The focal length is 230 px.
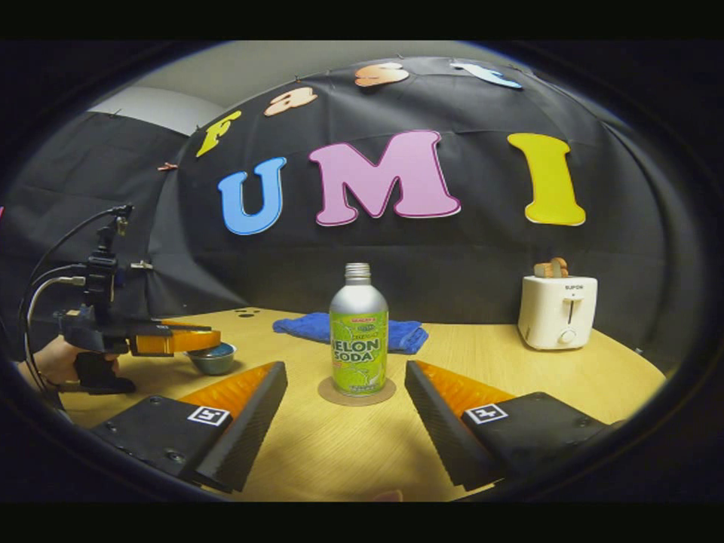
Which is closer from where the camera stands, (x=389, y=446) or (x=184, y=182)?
(x=389, y=446)

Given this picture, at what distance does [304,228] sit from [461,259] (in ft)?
1.509

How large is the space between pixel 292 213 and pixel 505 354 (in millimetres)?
707

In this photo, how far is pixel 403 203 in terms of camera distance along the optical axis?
1.856 feet

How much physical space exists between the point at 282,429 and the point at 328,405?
7.3cm

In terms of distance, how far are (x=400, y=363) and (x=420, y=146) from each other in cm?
59.2

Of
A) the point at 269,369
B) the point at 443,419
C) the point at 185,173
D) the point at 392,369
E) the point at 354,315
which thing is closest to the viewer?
the point at 443,419

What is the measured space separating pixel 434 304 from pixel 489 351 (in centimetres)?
24.8

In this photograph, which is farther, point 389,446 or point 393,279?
point 393,279

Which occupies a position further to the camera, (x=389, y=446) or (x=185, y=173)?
(x=185, y=173)

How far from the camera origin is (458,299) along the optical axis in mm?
578

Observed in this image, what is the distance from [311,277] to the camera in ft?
2.293

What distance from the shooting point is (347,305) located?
0.828 feet

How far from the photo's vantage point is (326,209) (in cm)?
63.2

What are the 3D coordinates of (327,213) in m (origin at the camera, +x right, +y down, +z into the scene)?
(-0.096, -0.190, 0.636)

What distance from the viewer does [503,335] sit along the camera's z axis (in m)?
0.453

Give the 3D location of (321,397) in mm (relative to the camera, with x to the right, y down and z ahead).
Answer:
(-49, 184, 248)

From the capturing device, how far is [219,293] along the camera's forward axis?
31.67 inches

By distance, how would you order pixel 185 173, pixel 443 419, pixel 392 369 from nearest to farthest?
1. pixel 443 419
2. pixel 392 369
3. pixel 185 173

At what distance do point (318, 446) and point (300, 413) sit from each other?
0.222ft

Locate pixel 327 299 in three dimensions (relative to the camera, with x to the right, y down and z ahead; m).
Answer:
(-0.106, 0.096, 0.700)

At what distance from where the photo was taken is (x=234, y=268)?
80.0 cm

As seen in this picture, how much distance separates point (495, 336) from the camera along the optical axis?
0.455 metres
